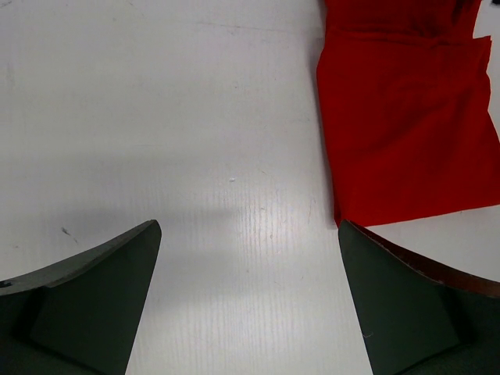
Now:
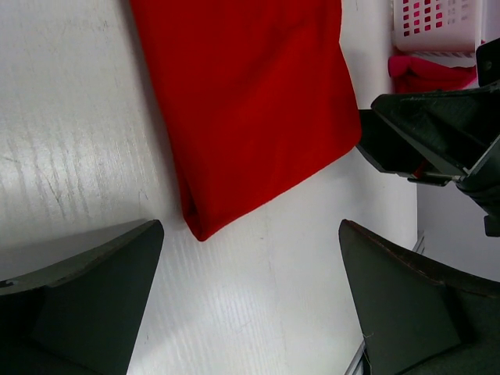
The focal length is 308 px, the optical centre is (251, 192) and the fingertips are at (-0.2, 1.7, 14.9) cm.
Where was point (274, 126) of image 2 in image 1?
[410, 174]
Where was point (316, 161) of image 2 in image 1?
[454, 203]
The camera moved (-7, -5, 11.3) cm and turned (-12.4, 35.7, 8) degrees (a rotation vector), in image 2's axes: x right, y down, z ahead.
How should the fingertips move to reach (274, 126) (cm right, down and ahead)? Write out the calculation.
Same point in image 1: (410, 174)
Lens distortion: small
Without the rotation = (410, 174) rotated by (12.4, -35.7, -8) degrees = (199, 101)
Parallax in x = 199 - 274 = -75 px
Pixels from centre = 199 - 251 = -52 px
Depth = (focal length × move right - pixels from centre × move ahead) / parallax = (308 × (-7) - (-52) × 11.3) / (-75) = (-2156 - (-587.6)) / (-75) = -1568.4 / (-75) = 20.9 cm
Right of the camera = (x - centre x) × depth / focal length = (274 - 251) × 20.9 / 308 = 1.6 cm
Down from the camera = (y - centre y) × depth / focal length = (126 - 192) × 20.9 / 308 = -4.5 cm
Offset = (right, down, depth) - fingertips = (1.6, -4.5, 20.9) - (-0.2, 1.7, 14.9) = (1.8, -6.2, 6.0) cm
Between the fingers? no
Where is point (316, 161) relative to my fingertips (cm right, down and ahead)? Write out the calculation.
Same point in image 1: (454, 203)
Lens distortion: small
Without the rotation = (454, 203) rotated by (12.4, -35.7, -8) degrees = (235, 126)
Parallax in x = 235 - 316 = -81 px
Pixels from centre = 235 - 251 = -16 px
Depth = (focal length × move right - pixels from centre × move ahead) / parallax = (308 × (-7) - (-16) × 11.3) / (-81) = (-2156 - (-180.8)) / (-81) = -1975.2 / (-81) = 24.4 cm
Right of the camera = (x - centre x) × depth / focal length = (316 - 251) × 24.4 / 308 = 5.1 cm
Down from the camera = (y - centre y) × depth / focal length = (161 - 192) × 24.4 / 308 = -2.5 cm
Offset = (right, down, depth) - fingertips = (5.1, -2.5, 24.4) - (-0.2, 1.7, 14.9) = (5.3, -4.2, 9.5) cm
Between the fingers? no
